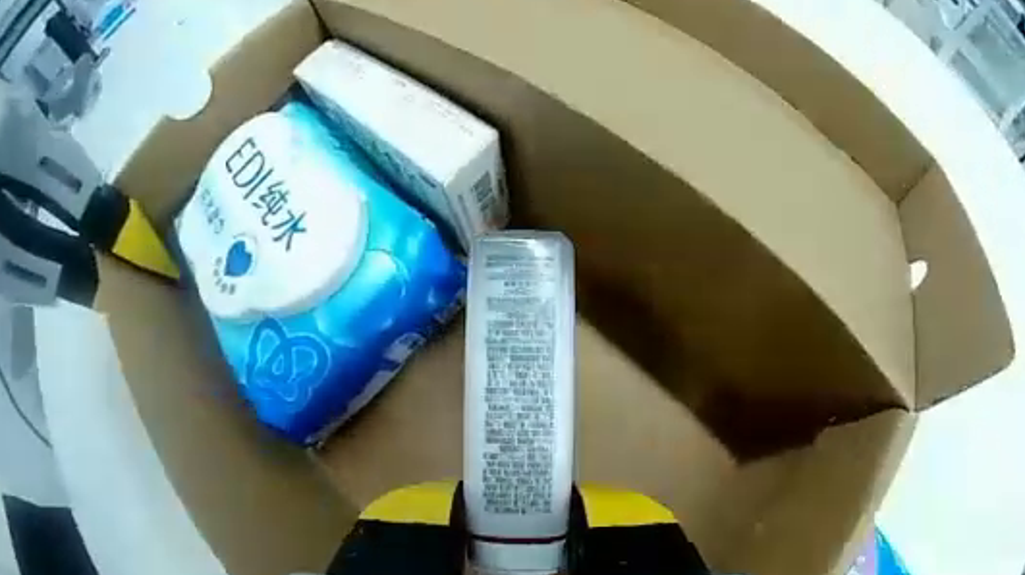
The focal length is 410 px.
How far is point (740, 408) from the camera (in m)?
0.139
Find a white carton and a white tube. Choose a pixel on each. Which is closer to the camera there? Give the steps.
White carton: at (431, 145), depth ≈ 12.8 cm
White tube: at (522, 274), depth ≈ 10.3 cm
Comparison: 10.3 < 12.8
Closer: white tube
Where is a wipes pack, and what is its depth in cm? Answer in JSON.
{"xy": [325, 280], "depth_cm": 12.1}
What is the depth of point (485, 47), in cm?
11.1
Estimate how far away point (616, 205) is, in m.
0.116
